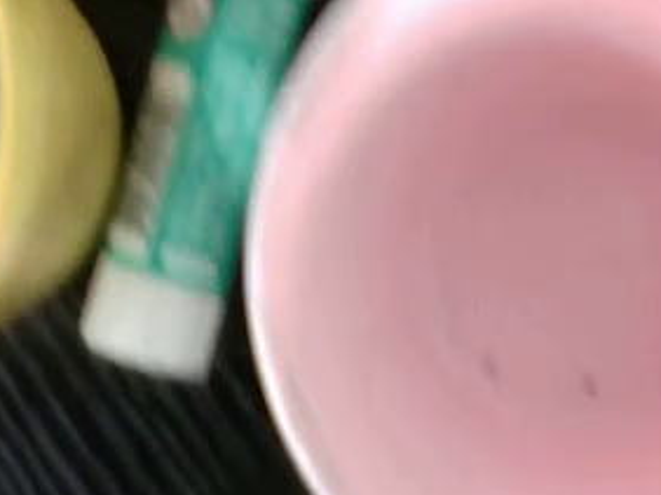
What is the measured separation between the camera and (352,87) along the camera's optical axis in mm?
213

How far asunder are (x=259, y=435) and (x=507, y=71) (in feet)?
0.23

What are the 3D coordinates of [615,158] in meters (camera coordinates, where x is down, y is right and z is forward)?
(-0.014, 0.044, 0.220)

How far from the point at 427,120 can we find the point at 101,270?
0.181ft

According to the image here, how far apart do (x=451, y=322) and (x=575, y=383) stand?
22mm

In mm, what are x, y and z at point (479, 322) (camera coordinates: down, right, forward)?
(12, 24, 223)

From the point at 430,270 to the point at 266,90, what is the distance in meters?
0.04

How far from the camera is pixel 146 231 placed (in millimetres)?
210

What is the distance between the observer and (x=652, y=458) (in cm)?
21.7

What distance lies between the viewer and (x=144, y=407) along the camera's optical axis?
23.3cm

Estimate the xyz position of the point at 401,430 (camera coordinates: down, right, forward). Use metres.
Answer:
(0.028, 0.011, 0.214)

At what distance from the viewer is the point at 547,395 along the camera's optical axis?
222mm

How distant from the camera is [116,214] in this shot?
217 mm

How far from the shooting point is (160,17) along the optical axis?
231 mm

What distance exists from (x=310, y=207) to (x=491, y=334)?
1.42 inches

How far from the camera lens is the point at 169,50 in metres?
0.21

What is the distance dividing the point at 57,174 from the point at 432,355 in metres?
0.07

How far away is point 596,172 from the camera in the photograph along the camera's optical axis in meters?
0.22
